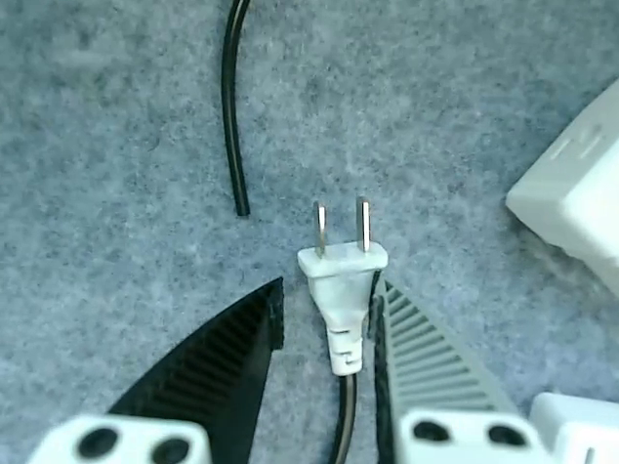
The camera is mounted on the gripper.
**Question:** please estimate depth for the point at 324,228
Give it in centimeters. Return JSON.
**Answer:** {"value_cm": 12.8}

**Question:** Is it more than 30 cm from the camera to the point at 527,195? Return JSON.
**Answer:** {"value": false}

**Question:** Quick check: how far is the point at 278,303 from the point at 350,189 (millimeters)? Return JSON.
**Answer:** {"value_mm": 38}

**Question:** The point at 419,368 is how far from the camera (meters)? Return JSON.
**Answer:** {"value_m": 0.091}

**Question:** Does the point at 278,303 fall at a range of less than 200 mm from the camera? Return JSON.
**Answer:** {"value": true}

